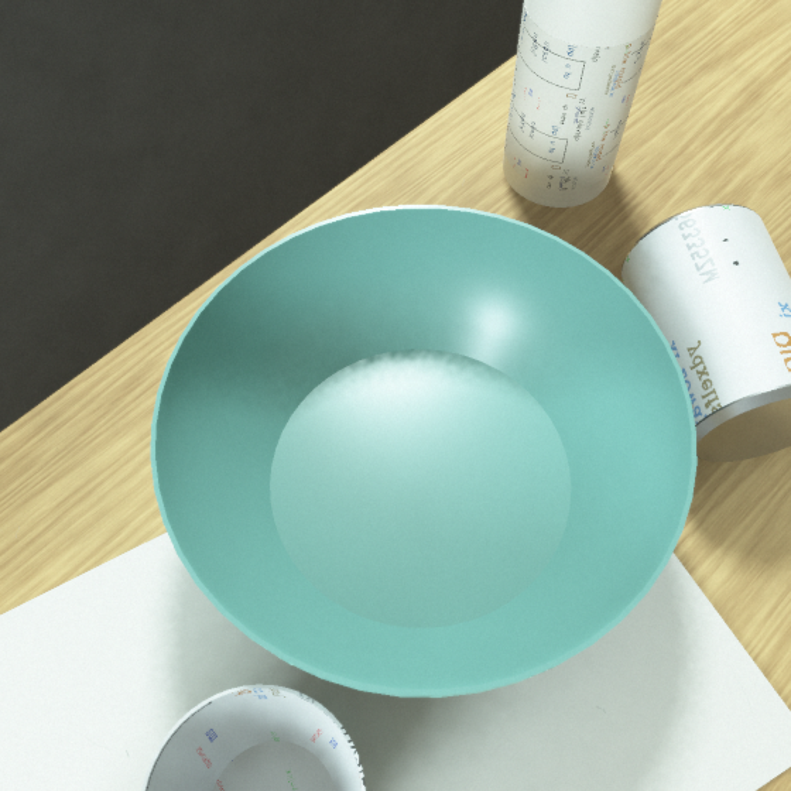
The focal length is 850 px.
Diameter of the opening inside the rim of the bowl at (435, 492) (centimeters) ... 22 cm
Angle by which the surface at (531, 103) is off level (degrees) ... 90°
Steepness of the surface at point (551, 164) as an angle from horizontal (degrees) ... 90°
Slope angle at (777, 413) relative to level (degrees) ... 90°
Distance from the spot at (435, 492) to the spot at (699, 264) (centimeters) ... 17 cm
